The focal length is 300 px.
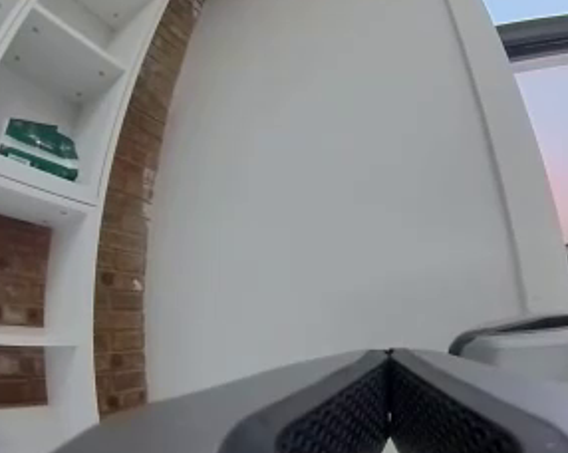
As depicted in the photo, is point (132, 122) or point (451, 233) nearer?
point (451, 233)

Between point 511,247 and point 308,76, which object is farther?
point 308,76

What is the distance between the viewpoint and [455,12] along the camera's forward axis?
615 millimetres

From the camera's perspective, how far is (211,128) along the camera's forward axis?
1048 millimetres

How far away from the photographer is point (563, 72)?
68.0cm

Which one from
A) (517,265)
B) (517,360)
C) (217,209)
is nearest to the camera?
(517,360)

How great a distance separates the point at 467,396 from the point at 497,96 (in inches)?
27.87

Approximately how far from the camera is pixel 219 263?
881 millimetres

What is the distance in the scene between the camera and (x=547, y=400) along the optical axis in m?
0.049

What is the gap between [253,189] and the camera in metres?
0.864

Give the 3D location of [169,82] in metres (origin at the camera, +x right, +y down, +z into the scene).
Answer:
(-0.522, -0.600, 1.257)

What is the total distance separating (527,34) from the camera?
0.692 metres

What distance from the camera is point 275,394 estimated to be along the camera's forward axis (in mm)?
79

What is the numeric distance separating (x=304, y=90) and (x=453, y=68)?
17.07 inches

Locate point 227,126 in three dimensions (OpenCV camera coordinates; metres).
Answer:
(-0.198, -0.327, 1.001)

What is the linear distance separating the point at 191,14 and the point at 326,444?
1.792 metres

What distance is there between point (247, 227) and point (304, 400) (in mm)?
779

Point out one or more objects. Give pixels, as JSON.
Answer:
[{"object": "green box", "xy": [36, 150]}]
